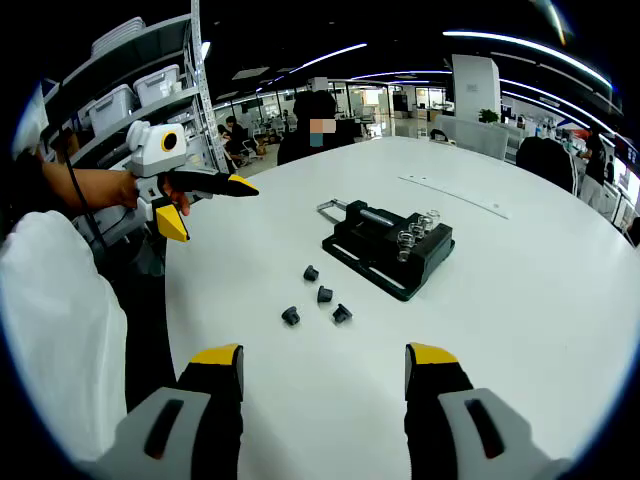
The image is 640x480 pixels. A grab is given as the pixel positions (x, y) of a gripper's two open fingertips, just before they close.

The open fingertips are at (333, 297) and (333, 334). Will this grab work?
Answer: No

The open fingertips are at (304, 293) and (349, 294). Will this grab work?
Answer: Yes

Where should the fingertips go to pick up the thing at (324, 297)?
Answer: [[308, 300], [342, 293]]

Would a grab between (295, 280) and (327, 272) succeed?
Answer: Yes

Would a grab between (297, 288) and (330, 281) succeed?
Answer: No

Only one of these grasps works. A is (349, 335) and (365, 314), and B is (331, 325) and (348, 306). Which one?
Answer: B

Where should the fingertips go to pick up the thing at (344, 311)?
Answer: [[340, 301], [342, 331]]

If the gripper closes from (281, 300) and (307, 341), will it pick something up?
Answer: Yes

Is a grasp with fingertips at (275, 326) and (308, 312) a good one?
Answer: Yes

